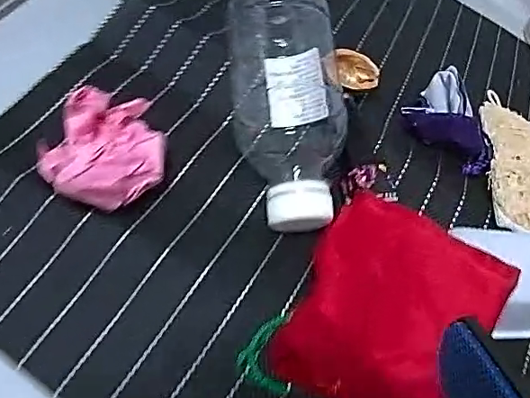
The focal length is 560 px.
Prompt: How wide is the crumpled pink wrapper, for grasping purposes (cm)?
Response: The breadth of the crumpled pink wrapper is about 5.0 centimeters.

